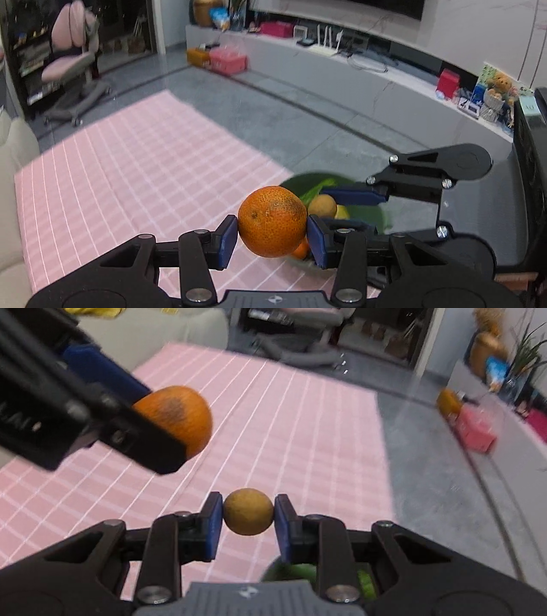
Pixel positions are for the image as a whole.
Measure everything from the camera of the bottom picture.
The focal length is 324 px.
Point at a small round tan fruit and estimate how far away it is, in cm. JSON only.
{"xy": [247, 511], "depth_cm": 13.7}
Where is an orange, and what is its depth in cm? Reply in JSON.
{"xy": [186, 416], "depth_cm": 13.7}
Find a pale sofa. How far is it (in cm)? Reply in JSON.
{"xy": [177, 321], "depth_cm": 121.9}
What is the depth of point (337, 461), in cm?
60.1
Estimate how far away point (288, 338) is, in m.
2.39
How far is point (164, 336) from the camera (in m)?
1.07
